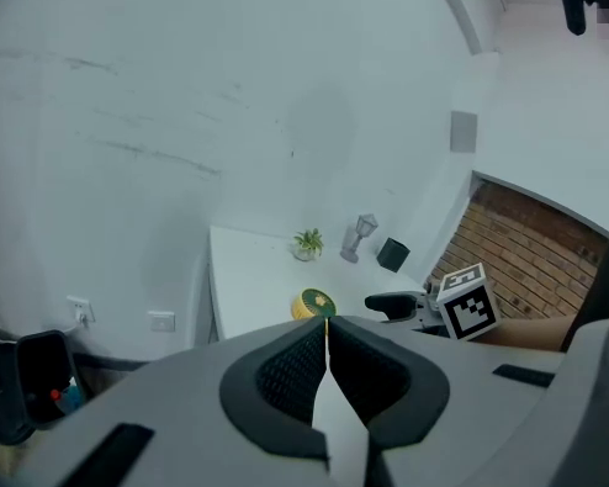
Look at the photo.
Estimate the distance from the camera to the table at (249,271). Answer in inches. Format: JSON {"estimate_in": 15.1}
Say the depth of the fan at (313,303). Answer in inches. Format: JSON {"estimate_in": 12.1}
Report the depth value at the surface at (459,132). Answer in inches. Format: JSON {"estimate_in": 26.5}
Which is closer to the camera if you compare the surface at (305,160) and the surface at (347,253)? Format: JSON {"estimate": "surface at (305,160)"}
which of the surface at (306,323) and the surface at (237,247) does the camera see from farther away
Format: JSON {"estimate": "surface at (237,247)"}
Looking at this photo, what's the depth of the surface at (199,105)? Answer in inches. Format: JSON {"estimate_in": 12.5}
Checking: how far is the surface at (218,88) from my camera right now? Answer in inches. Format: JSON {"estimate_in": 12.4}
